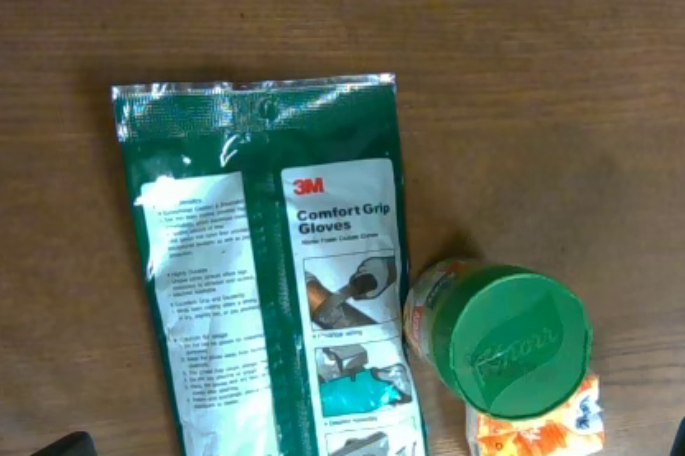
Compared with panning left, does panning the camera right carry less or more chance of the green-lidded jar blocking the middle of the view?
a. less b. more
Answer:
b
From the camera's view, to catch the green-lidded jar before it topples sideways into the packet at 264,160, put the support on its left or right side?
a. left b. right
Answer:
a
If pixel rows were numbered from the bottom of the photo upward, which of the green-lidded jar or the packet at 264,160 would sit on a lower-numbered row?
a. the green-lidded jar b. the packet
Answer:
a
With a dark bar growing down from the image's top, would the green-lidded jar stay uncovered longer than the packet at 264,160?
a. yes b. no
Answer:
a
